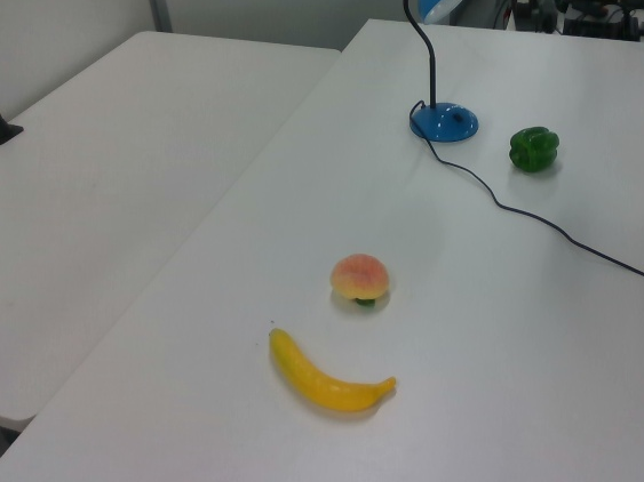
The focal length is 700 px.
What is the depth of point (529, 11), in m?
1.030
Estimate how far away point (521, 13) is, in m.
1.028
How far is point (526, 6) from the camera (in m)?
1.019
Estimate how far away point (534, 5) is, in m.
1.065
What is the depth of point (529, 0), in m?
1.020
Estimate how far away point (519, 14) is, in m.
1.030
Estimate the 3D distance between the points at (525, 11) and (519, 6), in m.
0.012
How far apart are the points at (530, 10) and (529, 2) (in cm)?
1.2
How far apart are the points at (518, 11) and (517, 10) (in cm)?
0.8
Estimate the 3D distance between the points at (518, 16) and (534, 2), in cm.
4.7
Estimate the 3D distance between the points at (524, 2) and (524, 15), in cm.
2.0
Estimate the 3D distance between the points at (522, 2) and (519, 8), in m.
0.009
